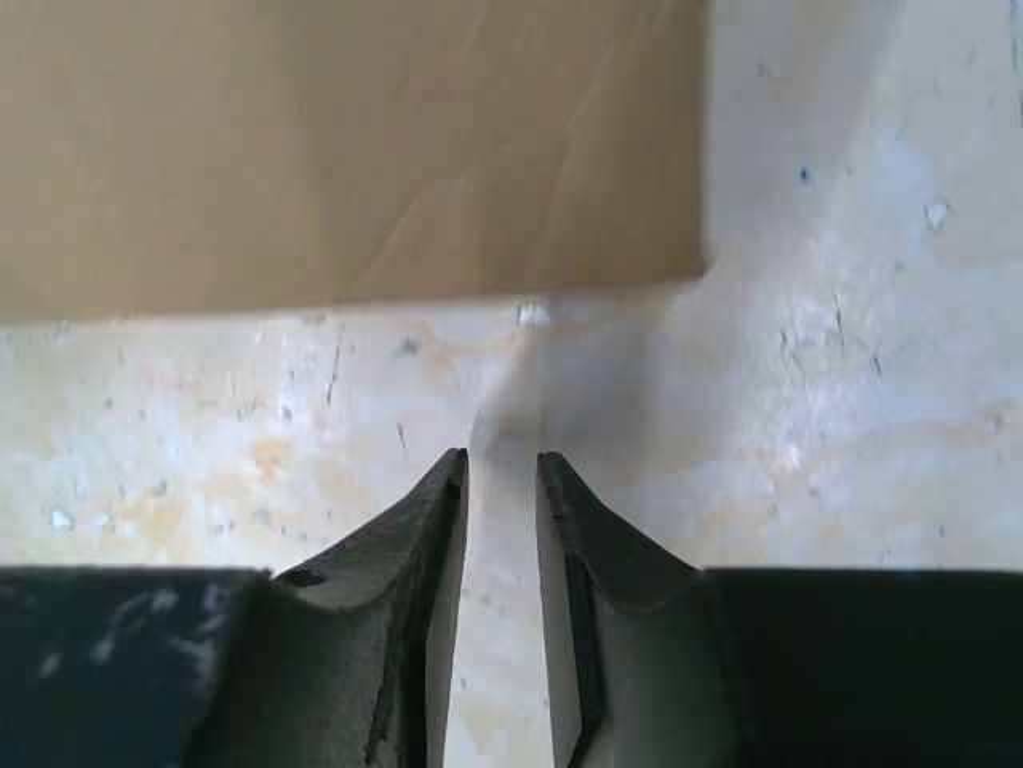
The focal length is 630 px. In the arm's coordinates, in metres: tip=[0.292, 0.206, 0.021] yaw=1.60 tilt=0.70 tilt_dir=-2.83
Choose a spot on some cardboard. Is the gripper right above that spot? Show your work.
Cardboard: pixel (211, 156)
Spot straight below the gripper: (504, 461)
Offset right in the picture ≈ -0.074 m
Offset up in the picture ≈ 0.074 m
Picture right, in the arm's axes = (cos(yaw), sin(yaw)) = (cos(1.60), sin(1.60)) = (-0.029, 1.000)
Picture up, in the arm's axes = (-sin(yaw), cos(yaw)) = (-1.000, -0.029)
Move = offset right × picture right + offset up × picture up = -0.074 × (-0.029, 1.000) + 0.074 × (-1.000, -0.029) = (-0.072, -0.076) m
Target = tip + move = (0.292, 0.206) + (-0.072, -0.076) = (0.220, 0.130) m
Distance to move = √((-0.072)² + (-0.076)²) = 0.105 m
Lined up (within 0.02 m)? 0.105 ≥ 0.02, so no
